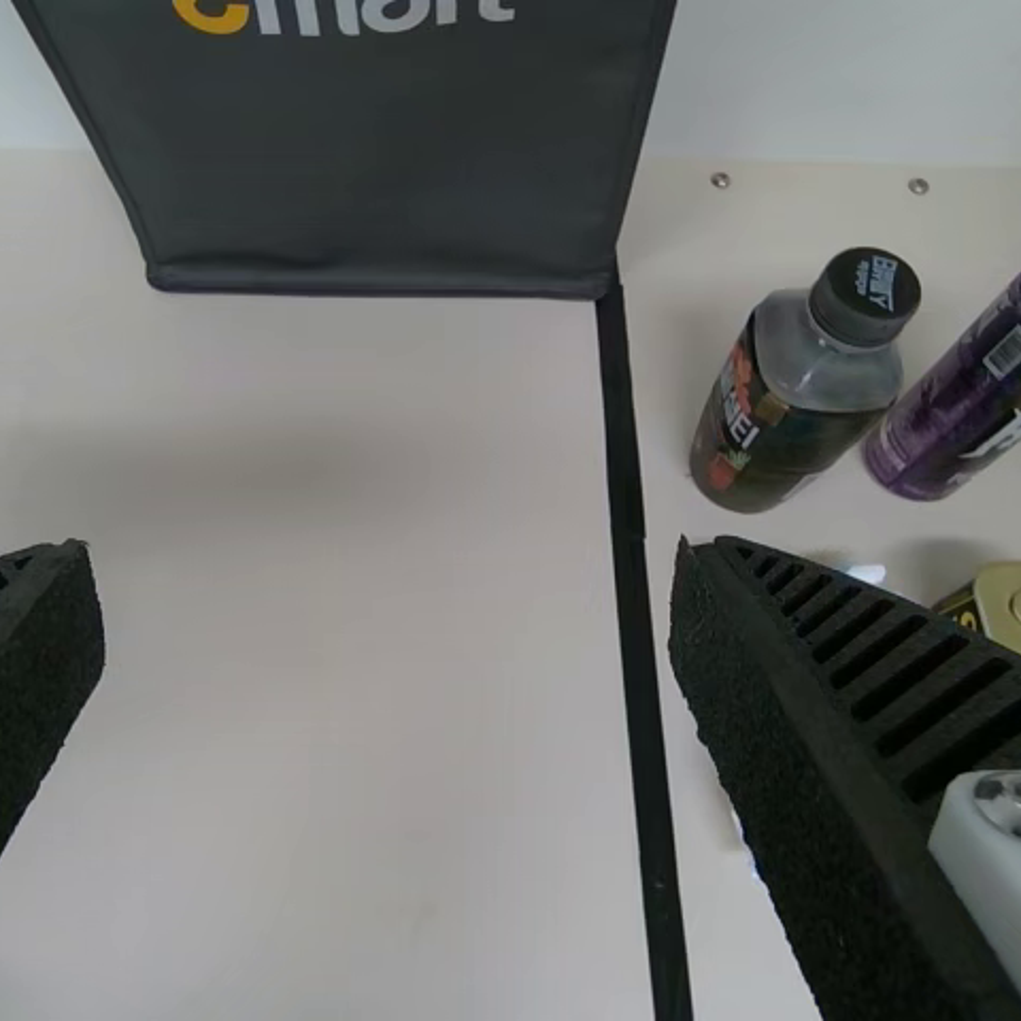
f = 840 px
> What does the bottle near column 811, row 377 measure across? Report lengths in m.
0.077 m wide.
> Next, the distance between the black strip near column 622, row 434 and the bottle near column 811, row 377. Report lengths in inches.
roughly 5.8 in
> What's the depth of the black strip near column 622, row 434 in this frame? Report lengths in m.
Maybe 0.506 m.
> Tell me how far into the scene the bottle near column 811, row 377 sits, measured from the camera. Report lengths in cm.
Looks like 37.2 cm.
